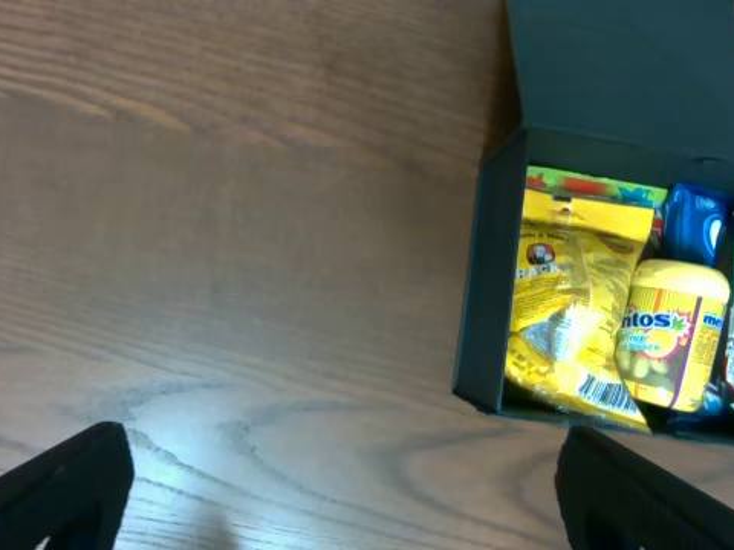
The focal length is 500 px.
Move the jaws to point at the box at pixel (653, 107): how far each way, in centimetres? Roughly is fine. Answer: 21 cm right and 3 cm up
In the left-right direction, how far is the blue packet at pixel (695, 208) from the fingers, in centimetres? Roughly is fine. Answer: 26 cm right
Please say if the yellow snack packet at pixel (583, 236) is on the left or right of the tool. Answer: Right
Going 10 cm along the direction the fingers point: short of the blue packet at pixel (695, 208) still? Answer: Yes
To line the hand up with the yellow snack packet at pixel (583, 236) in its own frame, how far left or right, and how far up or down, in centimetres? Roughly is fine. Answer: 17 cm right and 5 cm down
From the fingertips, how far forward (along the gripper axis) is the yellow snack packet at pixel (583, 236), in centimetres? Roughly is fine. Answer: About 25 cm
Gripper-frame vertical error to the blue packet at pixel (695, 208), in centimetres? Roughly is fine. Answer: 4 cm down
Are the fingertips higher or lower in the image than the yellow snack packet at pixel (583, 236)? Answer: Lower
